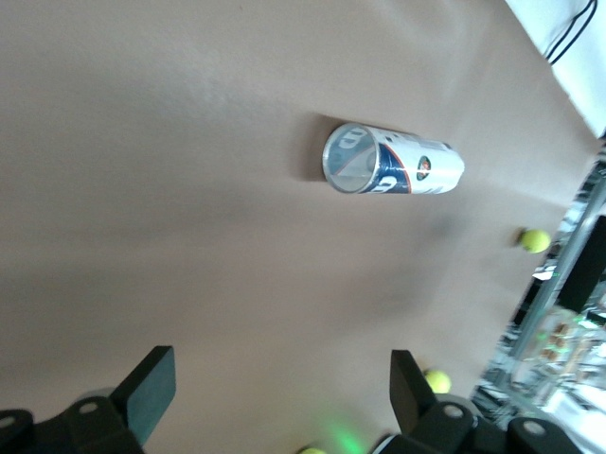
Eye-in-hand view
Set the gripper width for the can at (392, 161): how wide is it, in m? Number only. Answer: 0.074
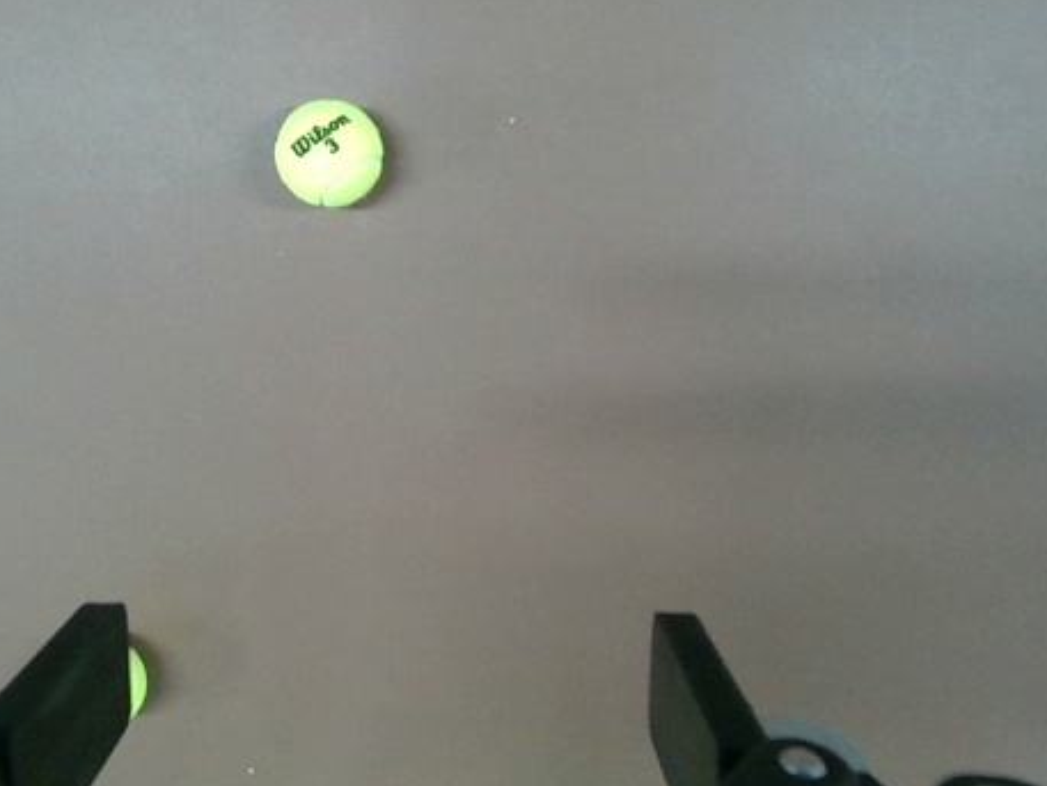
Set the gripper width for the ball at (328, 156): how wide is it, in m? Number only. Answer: 0.071
